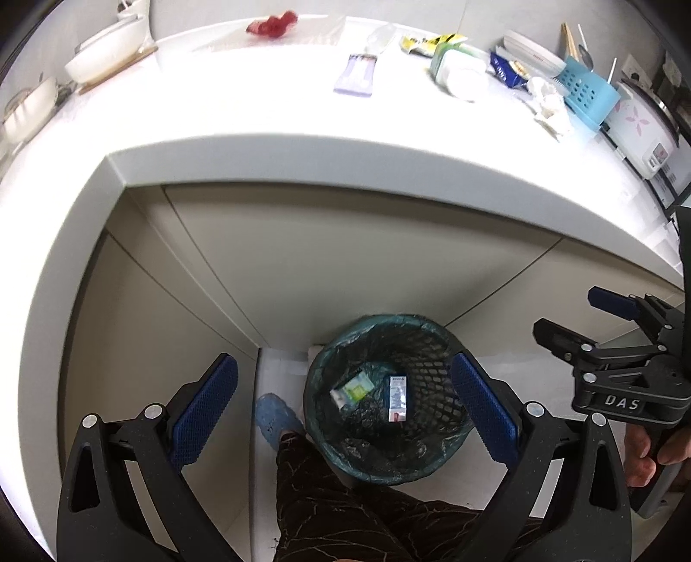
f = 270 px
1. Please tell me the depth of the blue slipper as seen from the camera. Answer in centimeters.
74.5 cm
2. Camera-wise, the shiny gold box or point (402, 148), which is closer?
No shiny gold box in view, so I can't say.
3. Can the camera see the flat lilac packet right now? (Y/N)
Y
